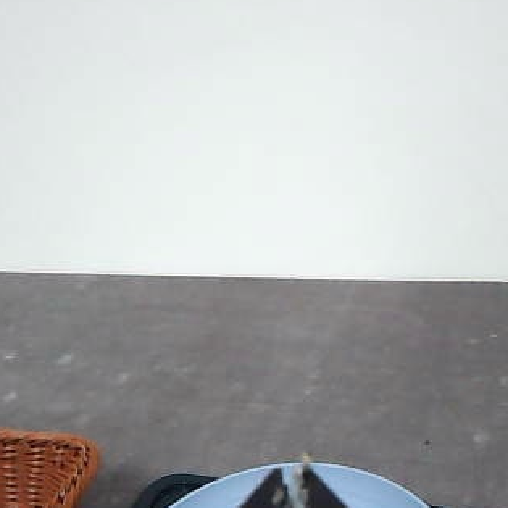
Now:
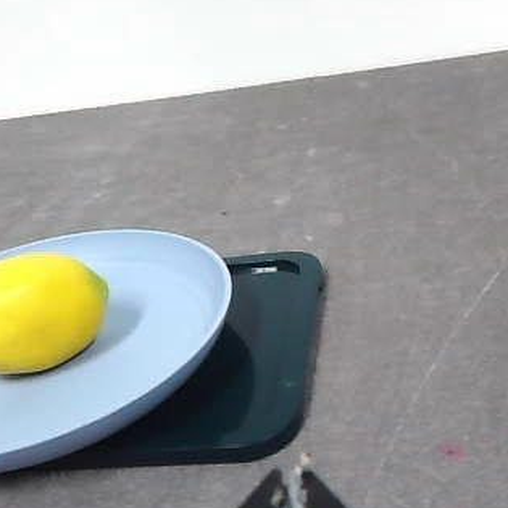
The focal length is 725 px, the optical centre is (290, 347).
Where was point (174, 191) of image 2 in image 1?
[378, 402]
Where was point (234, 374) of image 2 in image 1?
out of view
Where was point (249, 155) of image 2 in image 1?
[444, 372]
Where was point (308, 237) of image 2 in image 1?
out of view
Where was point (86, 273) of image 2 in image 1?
out of view
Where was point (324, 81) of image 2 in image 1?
out of view
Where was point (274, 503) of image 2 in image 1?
on the gripper
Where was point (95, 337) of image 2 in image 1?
out of view
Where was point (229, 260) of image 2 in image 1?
out of view
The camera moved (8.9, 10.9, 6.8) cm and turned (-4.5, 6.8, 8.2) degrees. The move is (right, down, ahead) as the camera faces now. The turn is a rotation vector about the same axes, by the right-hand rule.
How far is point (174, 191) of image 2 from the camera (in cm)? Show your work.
Match in image 1: (378, 402)
Lens distortion: small
Without the rotation = (378, 402) rotated by (4.5, -6.8, -8.2) degrees = (294, 338)
Shift in y = 338 - 191 = 147 px
Pixels from centre = 338 - 347 = -9 px
Depth = (focal length × move down - pixels from centre × move ahead) / shift = (725 × 10.9 - (-9) × 6.8) / 147 = (7902.5 - (-61.2)) / 147 = 7963.7 / 147 = 54.2 cm
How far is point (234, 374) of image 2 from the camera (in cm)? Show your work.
Match in image 1: out of view, so can't triangulate
Estimated depth ≈ 34.1 cm
